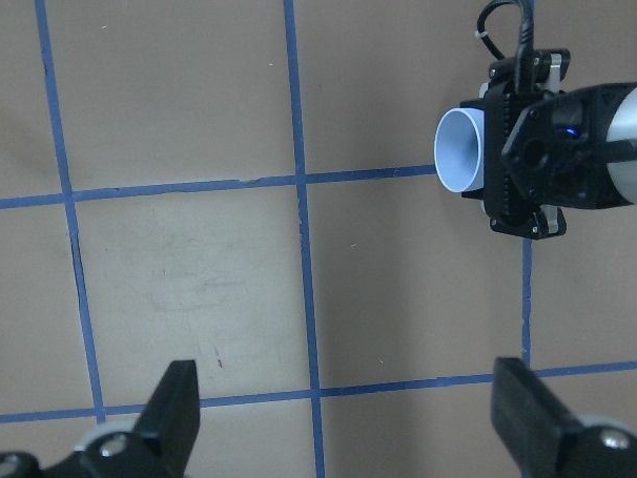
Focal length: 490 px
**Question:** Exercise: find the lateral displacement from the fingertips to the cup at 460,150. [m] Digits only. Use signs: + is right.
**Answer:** 0.117

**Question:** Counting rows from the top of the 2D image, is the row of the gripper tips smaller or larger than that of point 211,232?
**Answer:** larger

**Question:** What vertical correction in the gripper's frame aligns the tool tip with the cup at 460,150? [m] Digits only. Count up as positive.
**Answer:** 0.067

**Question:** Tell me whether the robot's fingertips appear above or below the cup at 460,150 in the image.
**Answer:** below

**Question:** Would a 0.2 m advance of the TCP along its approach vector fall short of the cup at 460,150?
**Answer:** yep

